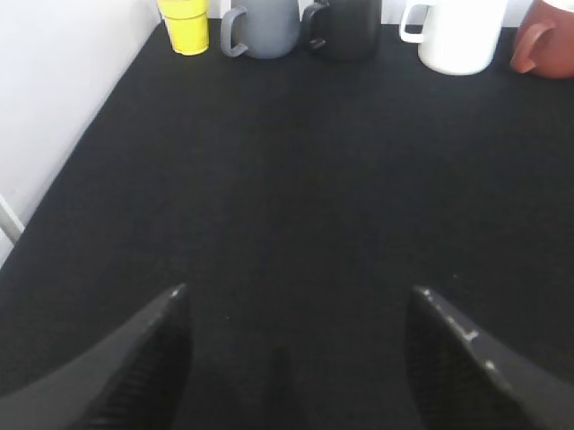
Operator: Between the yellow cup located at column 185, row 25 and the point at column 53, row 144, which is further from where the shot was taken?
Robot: the yellow cup located at column 185, row 25
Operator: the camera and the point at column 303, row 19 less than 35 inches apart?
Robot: yes
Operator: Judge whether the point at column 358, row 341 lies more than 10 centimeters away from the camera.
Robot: yes
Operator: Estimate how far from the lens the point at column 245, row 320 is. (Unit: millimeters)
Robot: 303 millimeters
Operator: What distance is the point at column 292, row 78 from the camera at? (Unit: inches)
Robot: 20.3 inches
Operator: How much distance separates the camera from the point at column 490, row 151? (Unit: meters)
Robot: 0.419 meters
